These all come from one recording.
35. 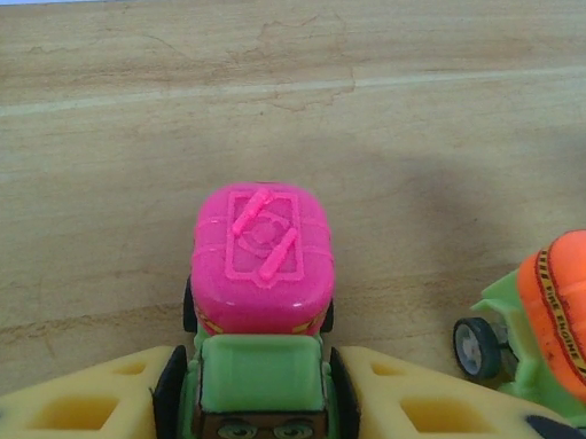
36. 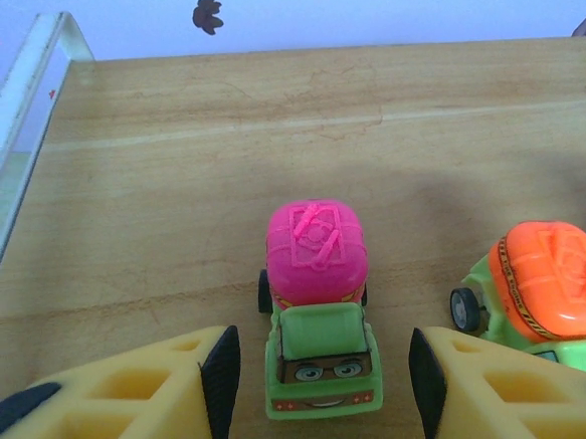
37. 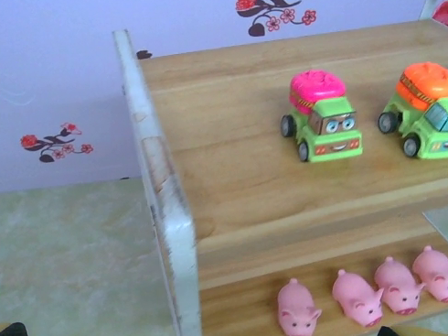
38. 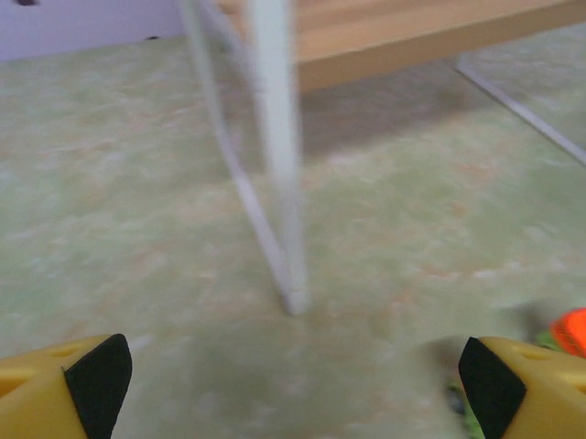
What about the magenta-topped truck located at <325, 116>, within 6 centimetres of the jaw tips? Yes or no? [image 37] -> No
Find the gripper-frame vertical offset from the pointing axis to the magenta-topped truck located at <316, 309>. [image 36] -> Up 0.4 centimetres
